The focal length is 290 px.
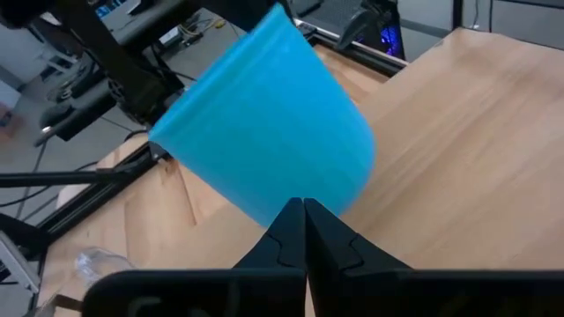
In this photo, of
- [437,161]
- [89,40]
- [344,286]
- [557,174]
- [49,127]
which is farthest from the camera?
[49,127]

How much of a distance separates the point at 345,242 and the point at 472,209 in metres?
0.130

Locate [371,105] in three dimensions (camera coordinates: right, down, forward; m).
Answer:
(0.079, -0.048, 0.245)

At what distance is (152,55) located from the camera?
2.814 ft

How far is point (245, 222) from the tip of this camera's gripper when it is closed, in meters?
0.127

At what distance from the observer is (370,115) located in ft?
0.783

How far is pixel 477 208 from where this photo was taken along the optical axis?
15.9 cm

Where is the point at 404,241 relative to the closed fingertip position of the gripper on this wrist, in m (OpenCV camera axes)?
(0.062, 0.029, 0.056)

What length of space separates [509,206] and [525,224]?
0.44 inches

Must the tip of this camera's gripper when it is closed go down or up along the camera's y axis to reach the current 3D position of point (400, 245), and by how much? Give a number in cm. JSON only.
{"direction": "down", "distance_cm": 3.1}

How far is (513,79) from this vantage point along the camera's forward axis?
199mm

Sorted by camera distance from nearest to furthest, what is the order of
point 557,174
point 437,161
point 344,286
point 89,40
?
1. point 344,286
2. point 557,174
3. point 437,161
4. point 89,40

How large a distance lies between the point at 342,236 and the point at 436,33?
2.163m

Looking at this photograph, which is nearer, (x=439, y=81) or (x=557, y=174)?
(x=557, y=174)

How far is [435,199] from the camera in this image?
17.3cm

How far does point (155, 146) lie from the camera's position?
615 mm

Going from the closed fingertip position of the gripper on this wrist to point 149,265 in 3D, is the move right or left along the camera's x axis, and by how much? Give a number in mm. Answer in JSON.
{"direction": "left", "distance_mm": 124}

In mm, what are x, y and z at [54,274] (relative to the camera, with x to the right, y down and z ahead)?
(-429, 216, 537)

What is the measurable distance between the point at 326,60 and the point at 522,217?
1.594 ft

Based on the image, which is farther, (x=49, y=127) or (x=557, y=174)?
(x=49, y=127)

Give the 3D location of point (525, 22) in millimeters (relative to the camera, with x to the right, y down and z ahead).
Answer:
(1394, -785, 1605)

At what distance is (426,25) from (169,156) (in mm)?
1971

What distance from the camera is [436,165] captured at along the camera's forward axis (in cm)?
18.6

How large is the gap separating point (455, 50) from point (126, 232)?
0.559m

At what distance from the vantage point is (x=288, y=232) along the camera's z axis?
2.95 inches

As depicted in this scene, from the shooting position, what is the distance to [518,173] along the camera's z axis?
16.1cm

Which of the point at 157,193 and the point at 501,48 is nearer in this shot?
the point at 501,48
